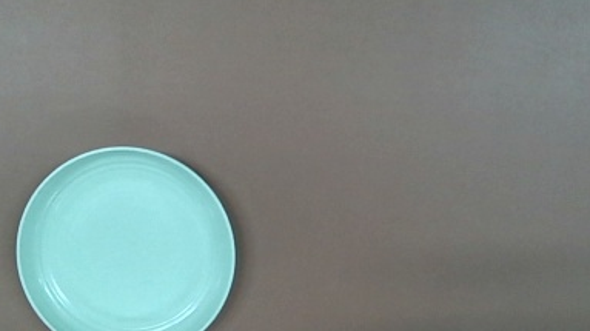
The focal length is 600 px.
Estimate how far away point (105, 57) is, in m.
0.540
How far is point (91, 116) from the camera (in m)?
0.549
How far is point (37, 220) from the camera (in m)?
0.546
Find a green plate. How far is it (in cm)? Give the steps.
Position in the image: (124, 237)
Edge pixels: (17, 254), (234, 254)
Size in pixels = 234 − 17 = 217 px
Physical size ≈ 19.9 cm
Depth = focal length × physical size / size in pixels = 600 × 19.9 / 217 = 55.0 cm
